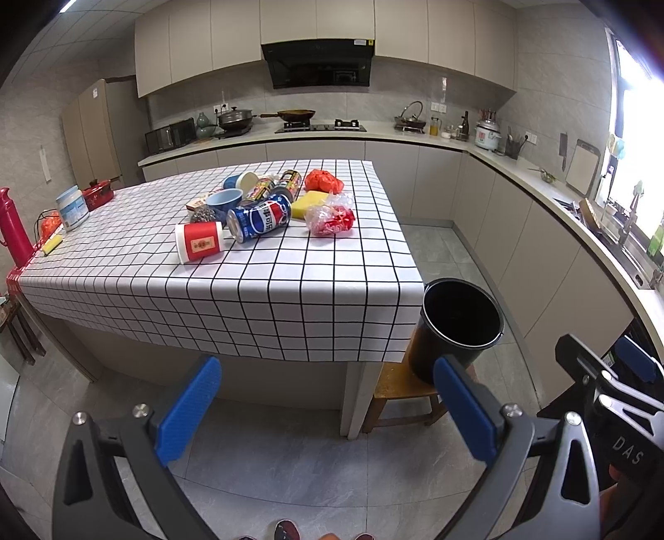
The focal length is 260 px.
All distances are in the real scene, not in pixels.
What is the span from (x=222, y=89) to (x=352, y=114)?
1.366 metres

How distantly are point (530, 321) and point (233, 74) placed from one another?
3.160 meters

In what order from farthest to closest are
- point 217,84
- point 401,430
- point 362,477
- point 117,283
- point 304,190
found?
point 217,84 > point 401,430 > point 362,477 > point 304,190 > point 117,283

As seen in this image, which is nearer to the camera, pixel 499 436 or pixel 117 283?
pixel 499 436

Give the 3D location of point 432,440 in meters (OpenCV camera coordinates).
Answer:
(0.477, 0.700, 0.900)

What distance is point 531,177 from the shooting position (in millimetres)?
1179

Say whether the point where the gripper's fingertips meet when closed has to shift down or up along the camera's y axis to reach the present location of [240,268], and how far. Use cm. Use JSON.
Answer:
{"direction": "up", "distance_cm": 5.8}

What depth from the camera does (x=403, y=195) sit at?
205.9 cm

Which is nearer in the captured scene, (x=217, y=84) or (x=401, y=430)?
(x=401, y=430)

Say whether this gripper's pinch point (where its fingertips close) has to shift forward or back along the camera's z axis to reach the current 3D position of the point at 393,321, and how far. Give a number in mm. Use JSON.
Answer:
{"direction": "forward", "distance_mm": 253}

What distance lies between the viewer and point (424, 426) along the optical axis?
95.6cm

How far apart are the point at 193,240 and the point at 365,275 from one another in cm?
28.5

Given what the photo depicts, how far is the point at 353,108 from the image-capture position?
6.636 ft

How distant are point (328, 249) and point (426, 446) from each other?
0.999 m

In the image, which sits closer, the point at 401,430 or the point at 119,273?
the point at 119,273

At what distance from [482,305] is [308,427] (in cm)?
84.8

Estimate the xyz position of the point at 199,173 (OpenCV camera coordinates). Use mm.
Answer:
(-488, -423, 835)

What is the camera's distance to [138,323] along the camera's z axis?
0.437 meters

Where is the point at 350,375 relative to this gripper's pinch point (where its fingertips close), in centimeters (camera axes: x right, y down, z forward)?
(5.7, 17.8, 42.8)

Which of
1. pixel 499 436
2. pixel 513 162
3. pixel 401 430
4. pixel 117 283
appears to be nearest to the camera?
pixel 499 436

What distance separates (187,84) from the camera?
1.774 meters

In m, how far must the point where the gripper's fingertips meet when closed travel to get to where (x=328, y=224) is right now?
0.324

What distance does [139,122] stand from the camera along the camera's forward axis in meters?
1.809

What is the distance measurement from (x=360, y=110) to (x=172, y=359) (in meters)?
2.484

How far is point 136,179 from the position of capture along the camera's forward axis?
6.572ft

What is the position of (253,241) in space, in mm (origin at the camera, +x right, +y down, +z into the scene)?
(-133, -76, 453)

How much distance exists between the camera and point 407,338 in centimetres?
40.9
